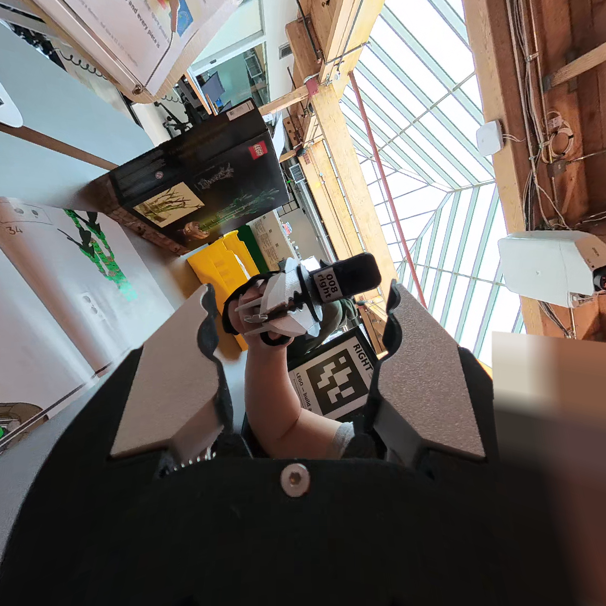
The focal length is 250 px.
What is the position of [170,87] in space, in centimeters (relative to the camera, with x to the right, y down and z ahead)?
(-17.5, -28.5, 33.6)

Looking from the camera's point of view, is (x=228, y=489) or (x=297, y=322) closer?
(x=228, y=489)

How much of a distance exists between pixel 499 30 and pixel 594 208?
163.8 cm

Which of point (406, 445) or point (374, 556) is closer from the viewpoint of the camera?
point (374, 556)

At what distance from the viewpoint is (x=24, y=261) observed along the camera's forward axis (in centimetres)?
22.1

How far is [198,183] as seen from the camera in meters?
0.384

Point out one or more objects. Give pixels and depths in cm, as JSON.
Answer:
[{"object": "black set box", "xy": [203, 177], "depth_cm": 37.7}]

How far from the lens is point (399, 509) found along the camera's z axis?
4.6 cm

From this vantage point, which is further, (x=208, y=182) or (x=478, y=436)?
(x=208, y=182)

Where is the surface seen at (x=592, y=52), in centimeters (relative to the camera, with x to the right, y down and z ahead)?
(182.5, -158.0, 160.4)

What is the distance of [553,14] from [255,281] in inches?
124.89

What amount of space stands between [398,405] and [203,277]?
58.2 cm

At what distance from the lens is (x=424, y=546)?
0.137 ft

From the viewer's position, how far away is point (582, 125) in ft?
6.705

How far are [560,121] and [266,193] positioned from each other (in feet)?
9.323

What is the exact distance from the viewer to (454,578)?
0.128ft

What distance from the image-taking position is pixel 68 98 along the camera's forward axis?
40.4 centimetres

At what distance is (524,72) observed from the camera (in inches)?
74.91
